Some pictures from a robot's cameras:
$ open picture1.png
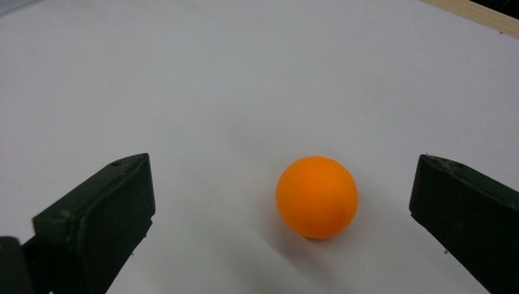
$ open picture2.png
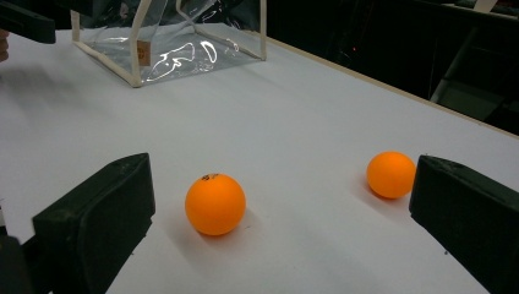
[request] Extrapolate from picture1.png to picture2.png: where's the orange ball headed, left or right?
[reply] left
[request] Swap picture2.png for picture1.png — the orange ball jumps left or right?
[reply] right
